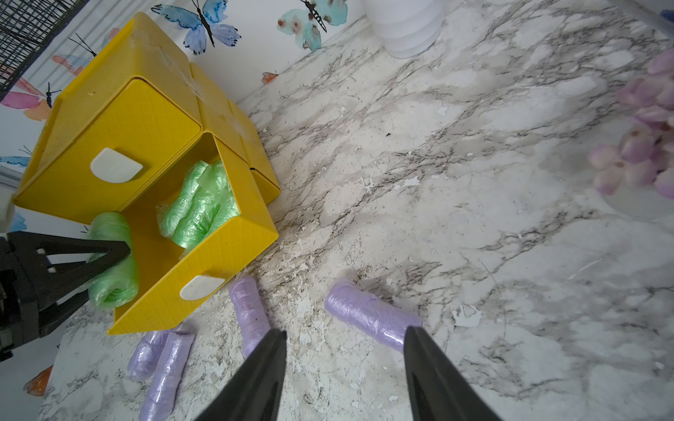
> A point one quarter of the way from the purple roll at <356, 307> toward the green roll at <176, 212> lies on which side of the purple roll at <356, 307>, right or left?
Left
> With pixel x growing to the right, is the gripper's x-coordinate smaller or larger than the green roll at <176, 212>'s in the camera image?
Larger
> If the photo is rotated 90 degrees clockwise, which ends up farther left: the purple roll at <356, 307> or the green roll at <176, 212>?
The purple roll
